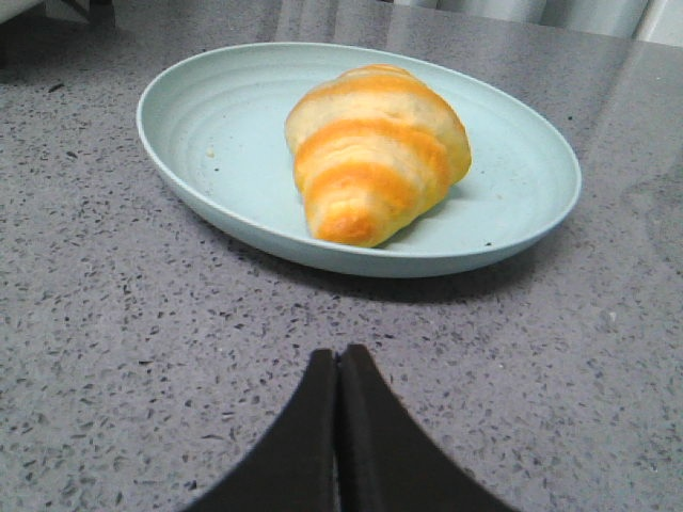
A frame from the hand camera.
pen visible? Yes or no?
no
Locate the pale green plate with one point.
212,128
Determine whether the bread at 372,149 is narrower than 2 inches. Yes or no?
no
